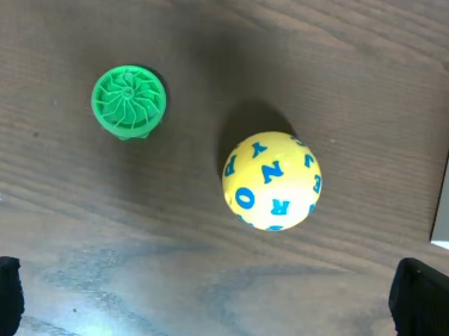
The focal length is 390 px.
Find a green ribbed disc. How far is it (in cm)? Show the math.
Pixel: (129, 100)
Endpoints: (91, 102), (166, 102)
Size in the image = 166 - 91 = 75 px
Real size ~ 5.2 cm
Depth = focal length * real size / size in the image = 390 * 5.2 / 75 = 27.0 cm
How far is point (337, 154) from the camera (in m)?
0.311
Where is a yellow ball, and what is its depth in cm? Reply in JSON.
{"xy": [271, 180], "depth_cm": 23.4}
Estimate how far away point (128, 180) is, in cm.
28.5
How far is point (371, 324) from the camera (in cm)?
28.6
